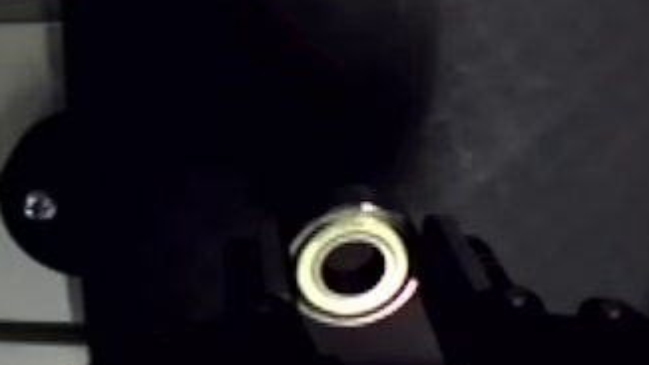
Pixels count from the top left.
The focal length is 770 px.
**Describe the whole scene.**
A brightly lit metallic ring with a dark center sits near the bottom middle, between dark gripper parts. Most of the surroundings are black or dark grey and hard to make out. On the left there is a rounded black part with a screw, against a paler surface.

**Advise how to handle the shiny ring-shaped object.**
Grip it gently by its outer rim and keep it level.

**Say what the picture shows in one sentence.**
The picture shows a close, dim view of a shiny ring-shaped metal part between dark gripper parts.

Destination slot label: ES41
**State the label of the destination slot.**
ES41

**Need depth of point x=333, y=268 from the camera. Report lengths in millimetres. No need to be exact.**
Roughly 185 mm.

